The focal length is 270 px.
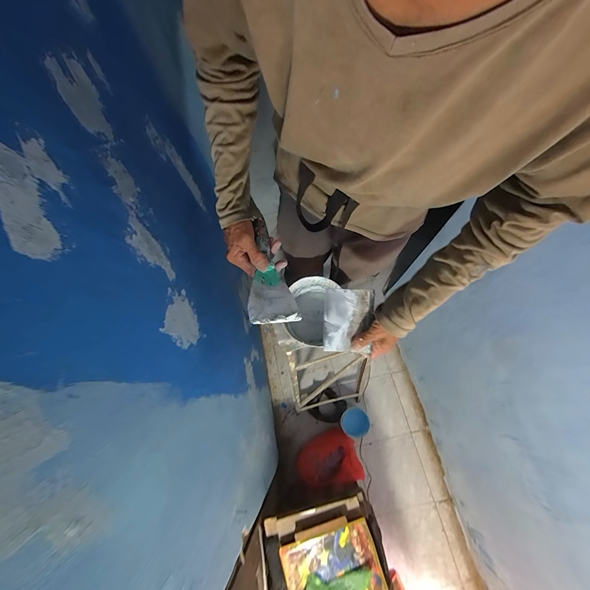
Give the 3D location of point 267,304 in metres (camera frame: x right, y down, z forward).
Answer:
(-0.045, 0.015, 0.435)

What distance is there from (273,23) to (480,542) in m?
2.36

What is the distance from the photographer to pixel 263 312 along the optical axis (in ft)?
1.39

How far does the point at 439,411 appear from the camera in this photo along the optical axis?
1.71 metres

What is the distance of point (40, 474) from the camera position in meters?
0.27

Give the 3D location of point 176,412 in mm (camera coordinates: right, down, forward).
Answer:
(-253, 252, 568)

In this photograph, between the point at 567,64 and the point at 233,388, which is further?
the point at 233,388

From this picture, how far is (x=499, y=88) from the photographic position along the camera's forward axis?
194 mm

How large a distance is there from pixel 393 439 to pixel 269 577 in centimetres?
119.1

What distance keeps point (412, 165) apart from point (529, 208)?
0.575ft

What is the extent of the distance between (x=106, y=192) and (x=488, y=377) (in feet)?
4.78

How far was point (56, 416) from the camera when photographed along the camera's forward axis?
0.30m

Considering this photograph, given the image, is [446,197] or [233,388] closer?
[446,197]

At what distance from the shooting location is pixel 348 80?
223 mm

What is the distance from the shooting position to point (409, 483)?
1.74m

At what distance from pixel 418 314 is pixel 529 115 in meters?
0.27

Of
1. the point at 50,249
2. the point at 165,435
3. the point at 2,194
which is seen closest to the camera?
the point at 2,194

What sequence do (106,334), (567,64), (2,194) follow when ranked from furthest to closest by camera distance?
(106,334) → (2,194) → (567,64)

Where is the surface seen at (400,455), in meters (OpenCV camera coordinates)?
(0.719, 1.100, 1.814)

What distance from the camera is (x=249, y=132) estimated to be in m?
0.42

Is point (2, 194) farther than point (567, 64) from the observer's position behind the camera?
Yes

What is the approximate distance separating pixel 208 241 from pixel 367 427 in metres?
1.52

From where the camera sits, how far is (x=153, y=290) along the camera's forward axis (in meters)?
0.59
